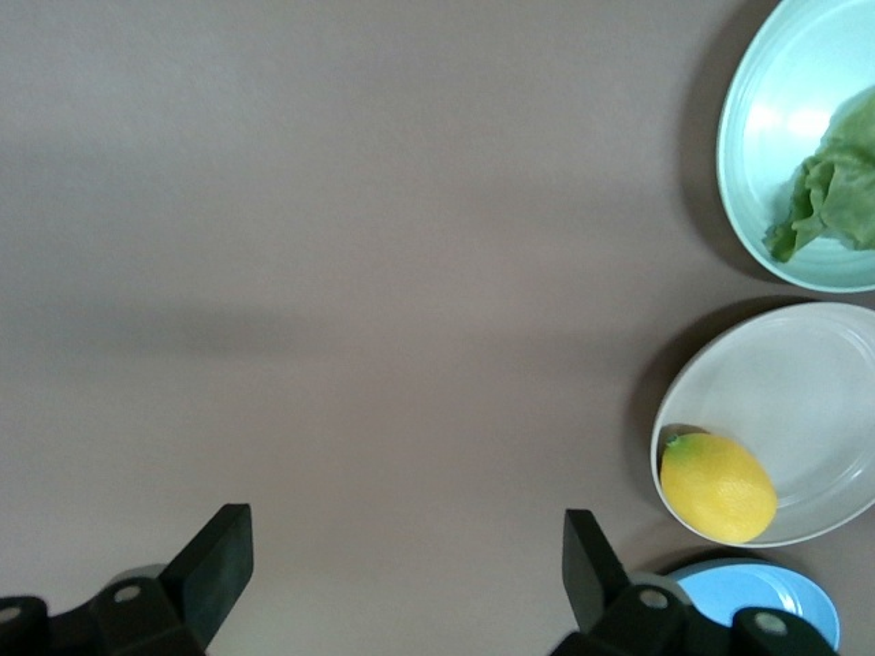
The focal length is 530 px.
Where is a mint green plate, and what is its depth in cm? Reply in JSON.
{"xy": [759, 130], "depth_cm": 32.0}
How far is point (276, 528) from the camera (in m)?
0.411
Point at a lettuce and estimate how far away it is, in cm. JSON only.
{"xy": [834, 192], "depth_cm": 32.4}
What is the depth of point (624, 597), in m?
0.106
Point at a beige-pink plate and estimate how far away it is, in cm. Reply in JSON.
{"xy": [814, 397], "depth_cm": 38.2}
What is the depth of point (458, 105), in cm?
31.5
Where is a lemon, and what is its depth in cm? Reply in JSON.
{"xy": [718, 488], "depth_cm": 34.4}
